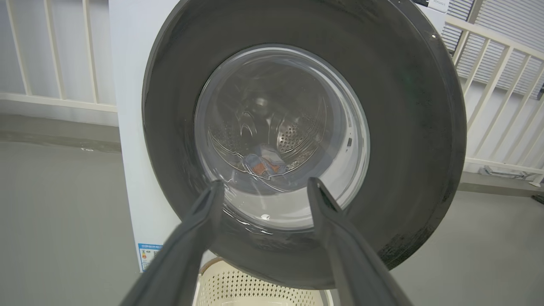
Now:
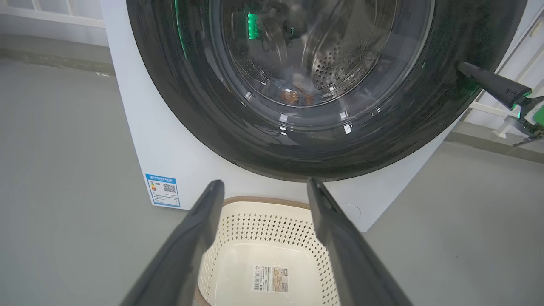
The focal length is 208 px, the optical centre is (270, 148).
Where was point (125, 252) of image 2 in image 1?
out of view
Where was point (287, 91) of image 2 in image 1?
[258, 163]
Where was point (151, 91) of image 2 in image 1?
[152, 174]
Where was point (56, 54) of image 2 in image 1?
[42, 132]
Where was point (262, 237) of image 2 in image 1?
[246, 293]
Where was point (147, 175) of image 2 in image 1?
[139, 244]
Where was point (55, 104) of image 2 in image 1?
[40, 181]
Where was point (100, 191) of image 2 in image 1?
[87, 265]
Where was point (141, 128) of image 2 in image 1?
[139, 203]
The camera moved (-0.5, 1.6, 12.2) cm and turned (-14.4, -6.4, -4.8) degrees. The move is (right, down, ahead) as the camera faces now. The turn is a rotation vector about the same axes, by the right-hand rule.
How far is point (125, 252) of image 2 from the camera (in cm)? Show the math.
In image 1: out of view, so can't triangulate
Depth ~ 44.3 cm
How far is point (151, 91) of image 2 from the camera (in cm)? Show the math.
In image 1: (152, 174)
Lens distortion: small
Corrected for the turn = (152, 174) rotated by (14.4, 6.4, 4.8) degrees = (181, 113)
Shift in x = 181 - 151 = 30 px
Pixels from centre = 181 - 270 = -89 px
Depth = (focal length * move right - pixels from centre * move ahead) / shift = (208 * (-0.5) - (-89) * 12.2) / 30 = (-104 - (-1085.8)) / 30 = 981.8 / 30 = 32.7 cm
